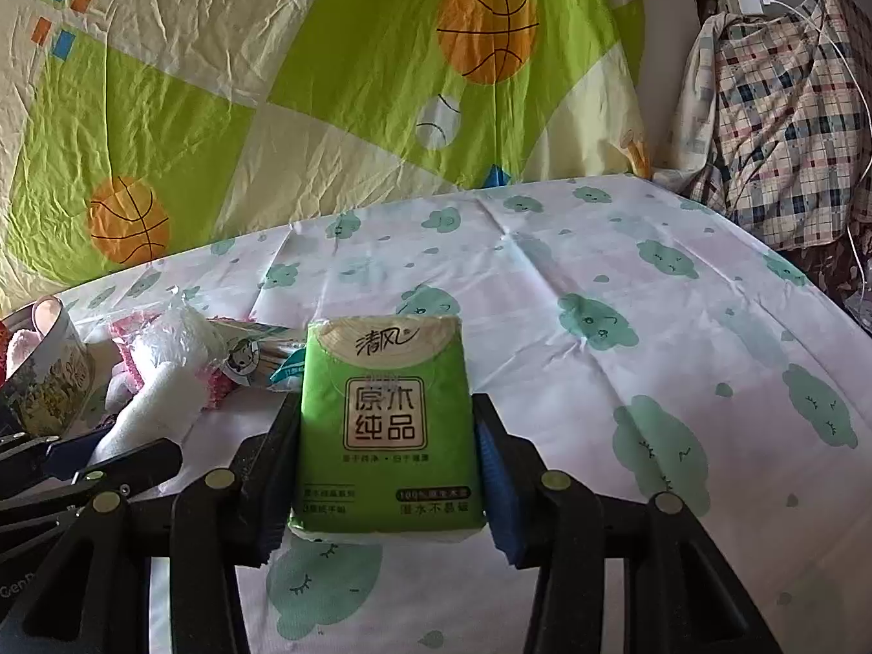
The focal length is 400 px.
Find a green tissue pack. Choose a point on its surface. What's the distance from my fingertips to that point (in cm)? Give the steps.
Where the fingertips would meet: at (388, 409), depth ~ 12.9 cm
Green tissue pack: at (385, 457), depth ~ 9.7 cm
Forward = object depth - fingertip depth = 9.7 - 12.9 = -3.2 cm
Right of the fingertips ~ -0.1 cm
Down from the fingertips ~ 0.4 cm
Distance = sqrt(forward**2 + right**2 + down**2) = sqrt((-3.2)**2 + (-0.1)**2 + 0.4**2) = 3.2 cm
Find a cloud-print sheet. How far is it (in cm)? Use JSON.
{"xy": [633, 335], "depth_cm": 20.9}
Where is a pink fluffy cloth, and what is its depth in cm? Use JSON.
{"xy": [123, 329], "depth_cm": 23.2}
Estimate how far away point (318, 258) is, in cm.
40.7
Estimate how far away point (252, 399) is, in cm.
23.1
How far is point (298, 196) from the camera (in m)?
0.513
